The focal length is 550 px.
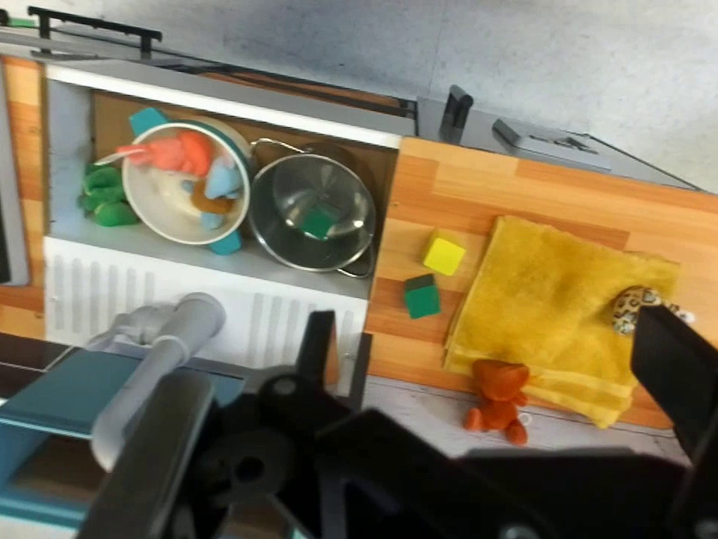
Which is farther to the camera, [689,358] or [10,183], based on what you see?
[10,183]

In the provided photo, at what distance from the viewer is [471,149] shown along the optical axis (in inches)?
18.96

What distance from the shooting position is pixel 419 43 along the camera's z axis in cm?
101.7

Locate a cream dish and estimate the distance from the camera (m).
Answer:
[160,201], 0.608 m

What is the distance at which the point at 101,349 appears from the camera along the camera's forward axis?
0.565m

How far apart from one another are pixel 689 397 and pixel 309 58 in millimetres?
1039

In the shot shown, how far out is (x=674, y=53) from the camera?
97.6 cm

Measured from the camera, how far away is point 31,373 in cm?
55.8

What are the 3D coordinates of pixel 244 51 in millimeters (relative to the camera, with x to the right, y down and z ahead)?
(-215, -413, 1057)

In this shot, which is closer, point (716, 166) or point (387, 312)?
point (387, 312)

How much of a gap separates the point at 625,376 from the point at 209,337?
40.8cm

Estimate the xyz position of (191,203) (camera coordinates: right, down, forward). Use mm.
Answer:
(-180, -72, 609)

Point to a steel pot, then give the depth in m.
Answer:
[274, 232], 0.579 m

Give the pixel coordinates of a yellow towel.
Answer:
(554,314)

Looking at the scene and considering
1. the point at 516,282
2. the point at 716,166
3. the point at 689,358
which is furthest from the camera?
the point at 716,166

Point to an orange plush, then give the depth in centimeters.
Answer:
[501,382], 51.1 centimeters

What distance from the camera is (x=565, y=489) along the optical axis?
80 millimetres

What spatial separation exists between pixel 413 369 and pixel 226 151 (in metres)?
0.290

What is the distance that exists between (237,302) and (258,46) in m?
0.669

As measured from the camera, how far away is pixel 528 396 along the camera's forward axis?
54.8cm

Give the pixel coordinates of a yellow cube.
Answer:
[445, 256]

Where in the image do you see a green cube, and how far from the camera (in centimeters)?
(422, 297), 52.3 centimeters

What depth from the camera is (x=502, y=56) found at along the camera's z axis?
3.311 feet
